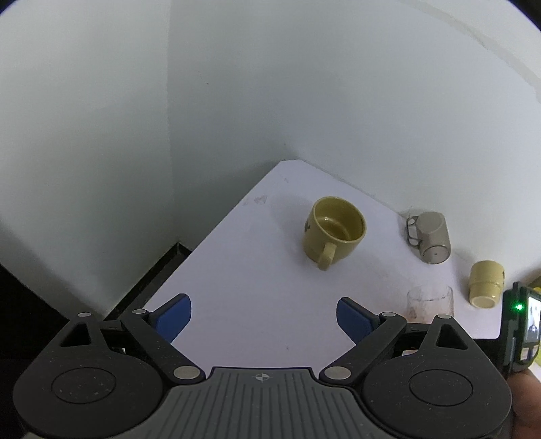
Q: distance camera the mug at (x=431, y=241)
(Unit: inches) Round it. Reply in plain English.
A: Measured from the camera, the mug at (x=431, y=241) is 16 inches away.
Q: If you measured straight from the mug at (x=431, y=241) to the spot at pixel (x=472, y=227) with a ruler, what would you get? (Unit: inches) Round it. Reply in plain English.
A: From the mug at (x=431, y=241) to the spot at pixel (x=472, y=227) it is 6 inches.
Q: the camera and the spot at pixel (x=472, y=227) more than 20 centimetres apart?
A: Yes.
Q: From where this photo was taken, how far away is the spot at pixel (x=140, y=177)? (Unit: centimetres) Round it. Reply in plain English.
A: The distance between the lens and the spot at pixel (x=140, y=177) is 64 centimetres.
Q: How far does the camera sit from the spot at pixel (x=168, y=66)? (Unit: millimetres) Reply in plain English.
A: The depth of the spot at pixel (x=168, y=66) is 503 millimetres.
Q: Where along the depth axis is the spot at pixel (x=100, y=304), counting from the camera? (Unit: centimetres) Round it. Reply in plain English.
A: From the lens, the spot at pixel (x=100, y=304) is about 70 centimetres away.
